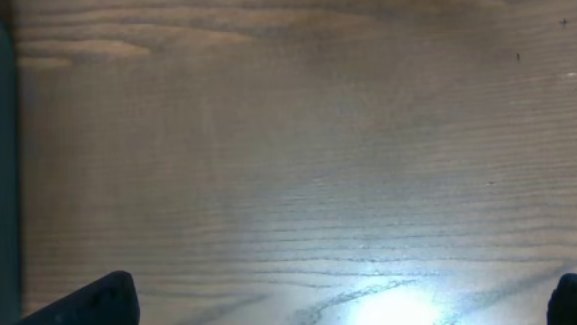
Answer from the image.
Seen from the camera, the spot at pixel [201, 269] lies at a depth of 33.1 centimetres.
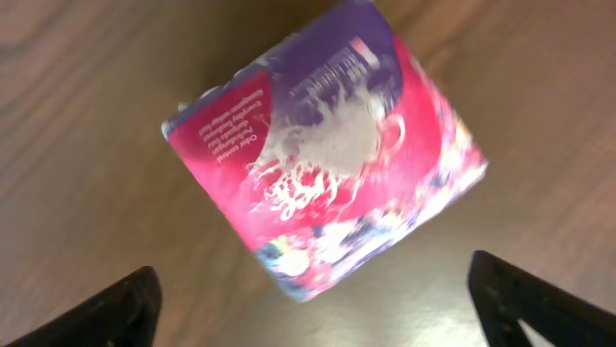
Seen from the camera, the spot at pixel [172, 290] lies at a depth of 24.1 centimetres.
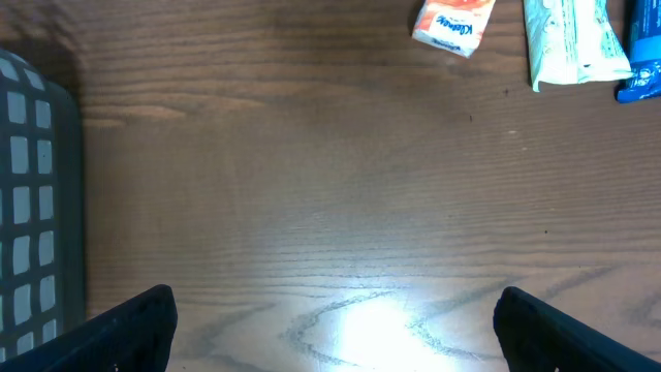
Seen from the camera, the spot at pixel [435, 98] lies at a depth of 30.0 centimetres.
